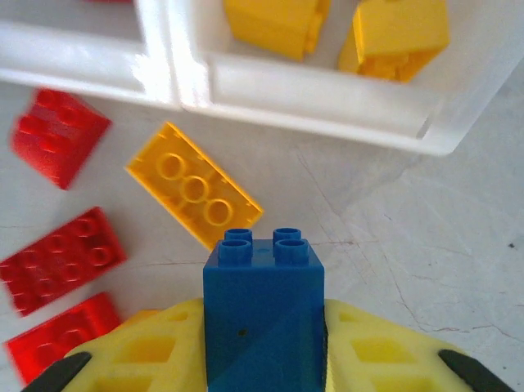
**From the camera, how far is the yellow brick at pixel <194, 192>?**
15.5 centimetres.

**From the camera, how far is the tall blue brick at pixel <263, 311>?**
8.1 centimetres.

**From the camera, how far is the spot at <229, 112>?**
14.1 centimetres.

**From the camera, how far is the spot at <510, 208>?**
16.2 centimetres.

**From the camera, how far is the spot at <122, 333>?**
7.1 centimetres.

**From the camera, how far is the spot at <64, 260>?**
16.0 centimetres.

